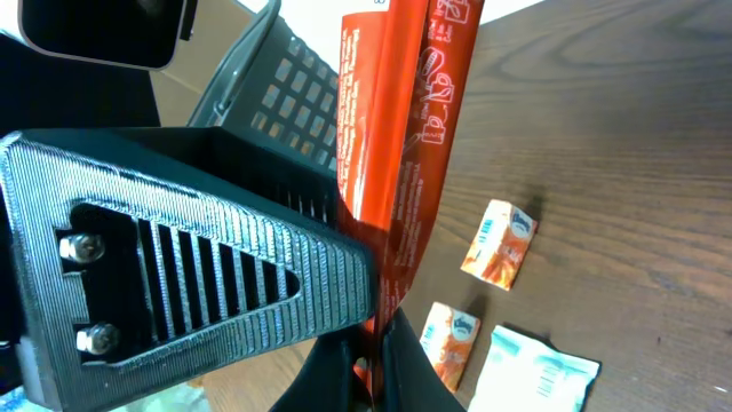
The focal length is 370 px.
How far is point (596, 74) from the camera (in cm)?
38.3
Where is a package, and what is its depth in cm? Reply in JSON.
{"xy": [499, 246], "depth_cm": 33.5}
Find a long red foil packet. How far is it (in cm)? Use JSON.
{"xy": [407, 38], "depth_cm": 7.0}
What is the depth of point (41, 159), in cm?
7.2
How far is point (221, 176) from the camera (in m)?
0.128
